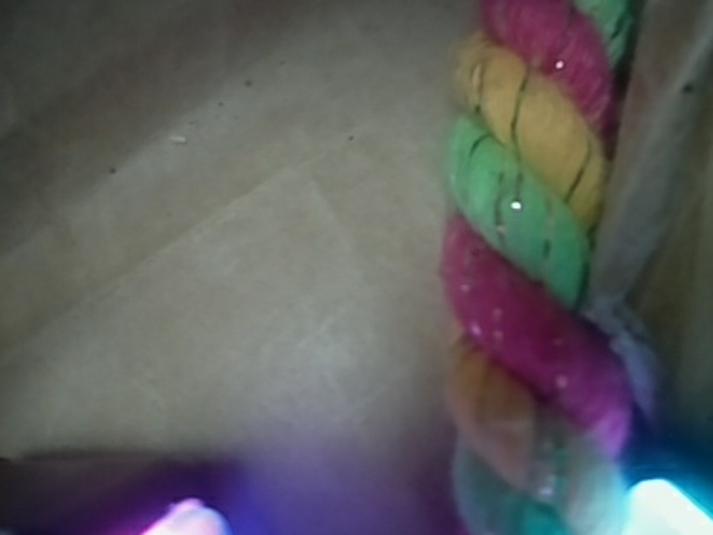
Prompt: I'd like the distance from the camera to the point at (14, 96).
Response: 0.066 m

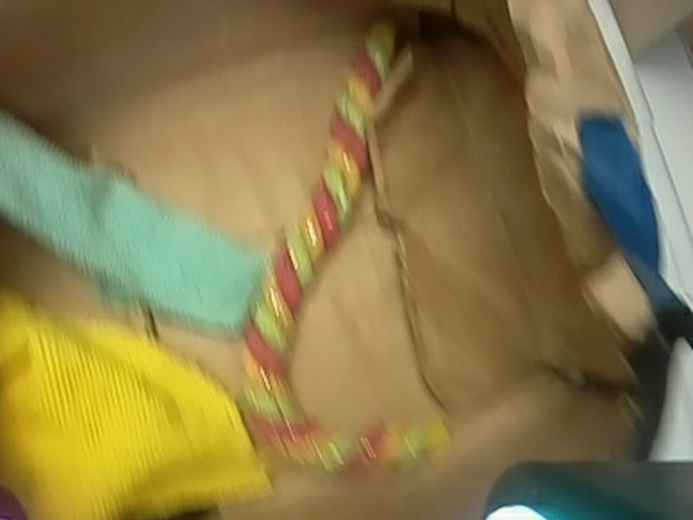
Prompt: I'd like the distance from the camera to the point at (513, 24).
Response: 0.165 m

